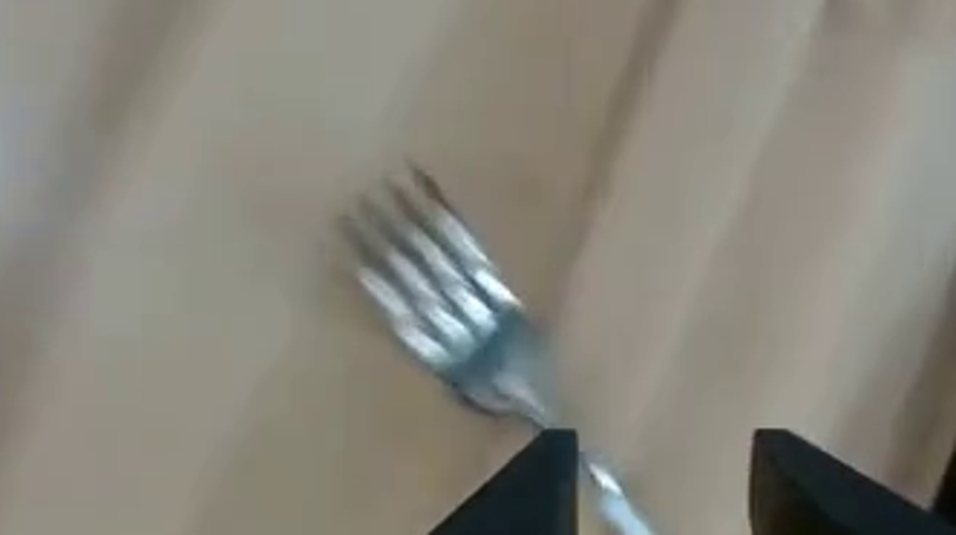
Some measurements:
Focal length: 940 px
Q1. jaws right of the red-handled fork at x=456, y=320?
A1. yes

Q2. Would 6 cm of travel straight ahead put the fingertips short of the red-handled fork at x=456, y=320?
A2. yes

